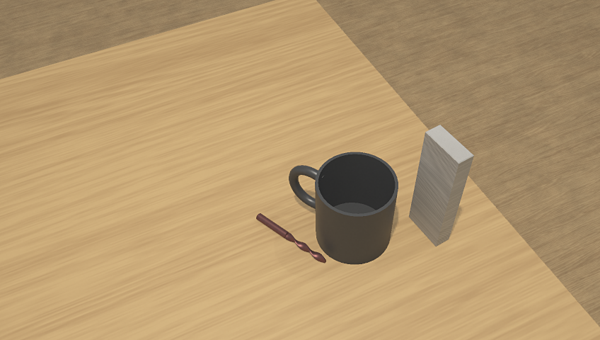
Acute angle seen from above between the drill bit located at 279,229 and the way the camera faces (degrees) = 49
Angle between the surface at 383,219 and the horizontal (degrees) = 90
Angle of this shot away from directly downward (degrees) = 40
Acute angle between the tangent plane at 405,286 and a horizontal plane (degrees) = 0
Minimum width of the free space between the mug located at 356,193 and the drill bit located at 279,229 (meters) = 0.006
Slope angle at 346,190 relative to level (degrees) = 90
